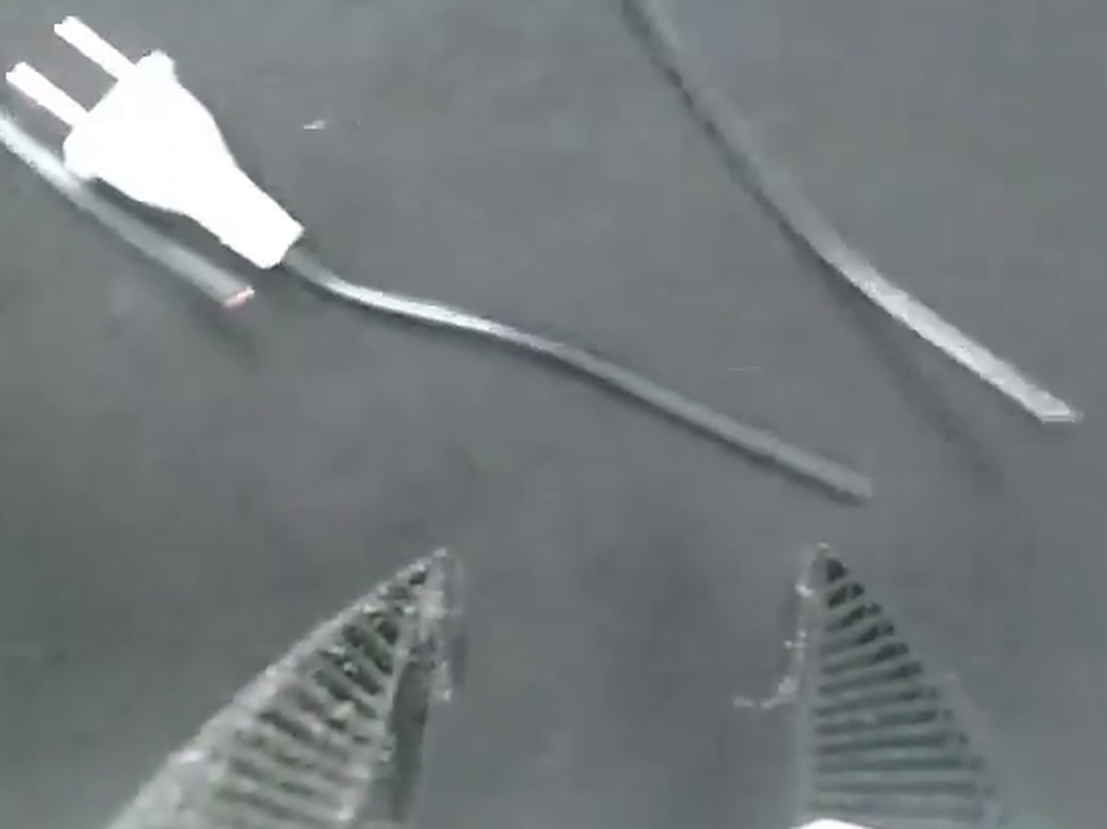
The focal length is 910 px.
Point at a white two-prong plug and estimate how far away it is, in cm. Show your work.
Pixel: (147, 141)
Opposite edges: (113, 186), (209, 111)
Span in the image = √((209 - 113)² + (186 - 111)²) = 122 px
Physical span ≈ 2.3 cm
Depth = focal length × physical span / span in the image = 910 × 2.3 / 122 = 17.2 cm
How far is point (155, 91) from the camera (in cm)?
17.3
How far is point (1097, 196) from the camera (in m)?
0.192
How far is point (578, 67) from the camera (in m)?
0.184
